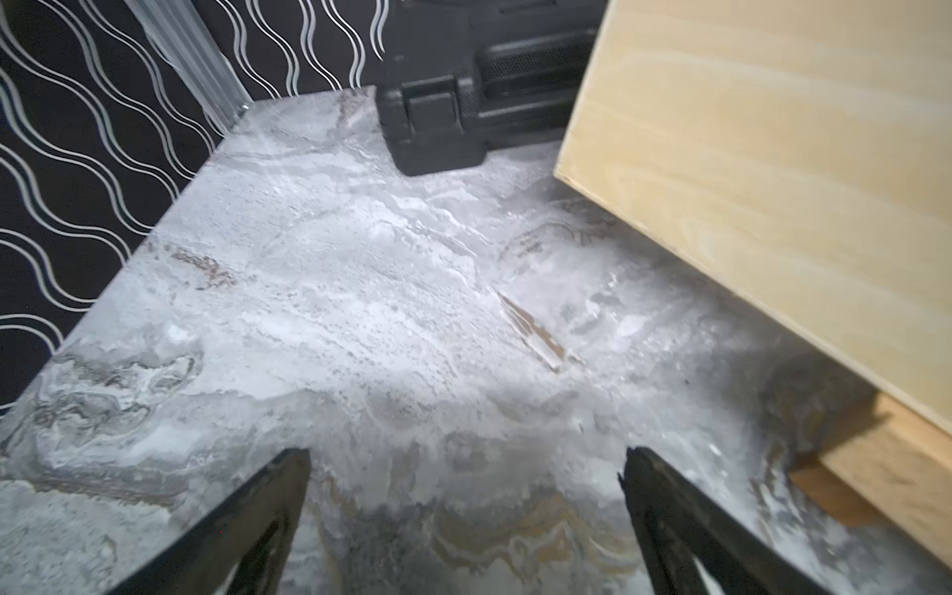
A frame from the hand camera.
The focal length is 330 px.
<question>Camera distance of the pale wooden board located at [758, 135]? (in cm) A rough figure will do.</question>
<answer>10 centimetres</answer>
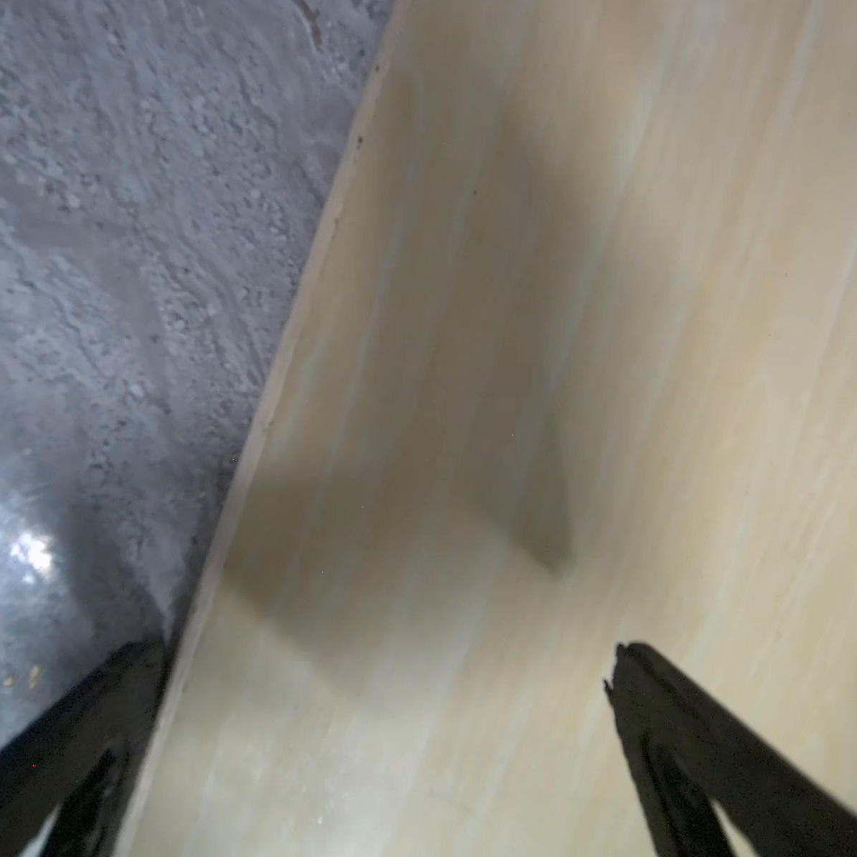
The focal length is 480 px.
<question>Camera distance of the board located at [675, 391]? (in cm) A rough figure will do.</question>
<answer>12 centimetres</answer>
